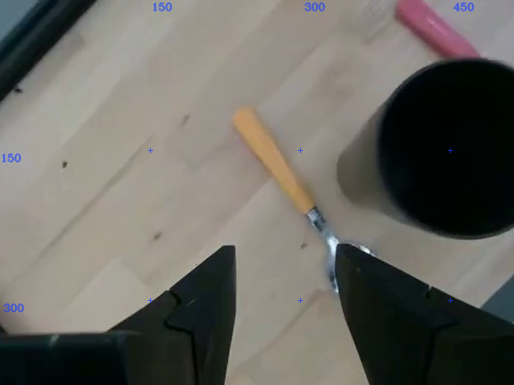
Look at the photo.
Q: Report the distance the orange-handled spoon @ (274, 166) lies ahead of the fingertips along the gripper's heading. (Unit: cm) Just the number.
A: 17
